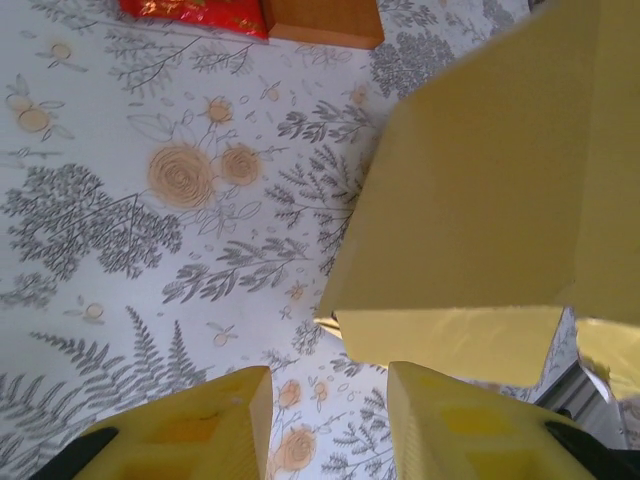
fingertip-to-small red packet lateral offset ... Left by 2.5 inches
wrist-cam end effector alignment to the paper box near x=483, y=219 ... Right by 2.8 inches and up by 0.1 inches
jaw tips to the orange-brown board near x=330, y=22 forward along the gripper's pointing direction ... 11.3 inches
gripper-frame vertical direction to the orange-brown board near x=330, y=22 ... Up
